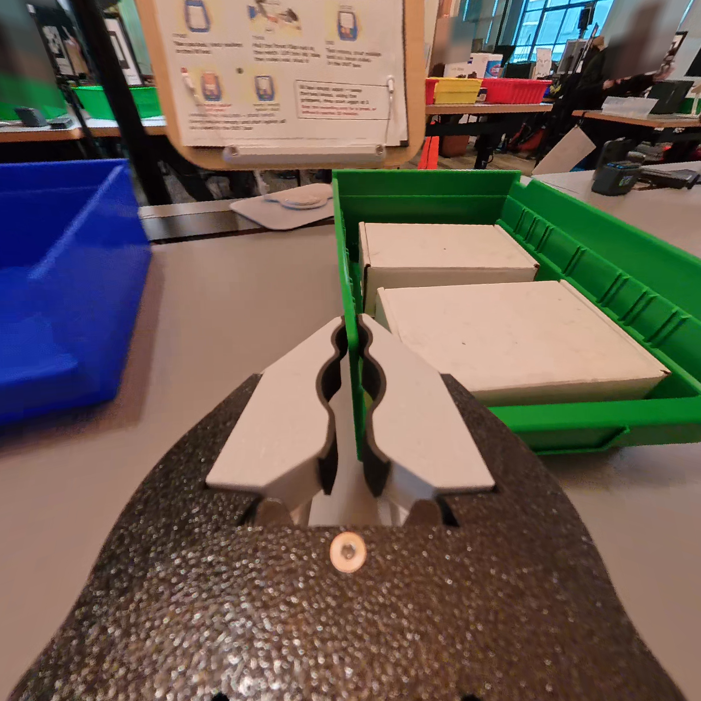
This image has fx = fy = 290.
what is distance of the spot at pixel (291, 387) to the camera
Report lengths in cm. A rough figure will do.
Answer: 9 cm
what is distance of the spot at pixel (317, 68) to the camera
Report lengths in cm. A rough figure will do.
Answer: 37 cm
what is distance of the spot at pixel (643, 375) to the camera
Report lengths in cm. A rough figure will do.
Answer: 17 cm
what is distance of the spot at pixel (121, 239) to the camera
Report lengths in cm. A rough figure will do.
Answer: 29 cm
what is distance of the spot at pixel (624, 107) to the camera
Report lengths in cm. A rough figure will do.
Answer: 244 cm
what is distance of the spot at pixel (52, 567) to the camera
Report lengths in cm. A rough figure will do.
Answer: 14 cm
